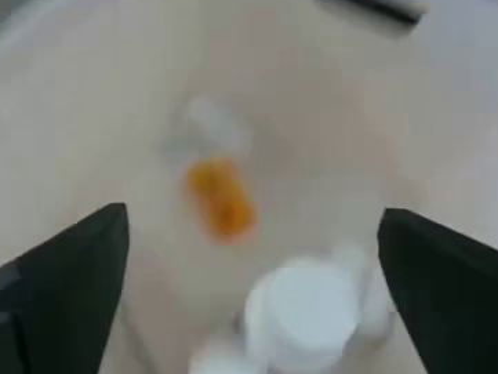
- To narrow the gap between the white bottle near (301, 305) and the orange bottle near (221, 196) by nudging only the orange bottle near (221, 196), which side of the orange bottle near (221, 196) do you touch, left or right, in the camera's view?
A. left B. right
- A. left
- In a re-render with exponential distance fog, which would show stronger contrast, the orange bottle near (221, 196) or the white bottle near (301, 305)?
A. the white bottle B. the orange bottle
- A. the white bottle
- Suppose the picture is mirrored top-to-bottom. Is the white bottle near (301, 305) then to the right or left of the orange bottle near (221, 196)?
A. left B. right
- B. right
